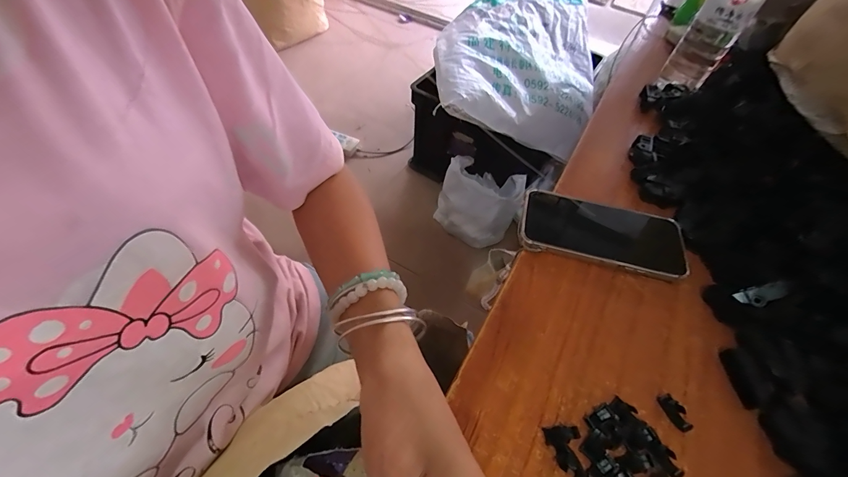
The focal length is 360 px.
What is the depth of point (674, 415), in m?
0.277
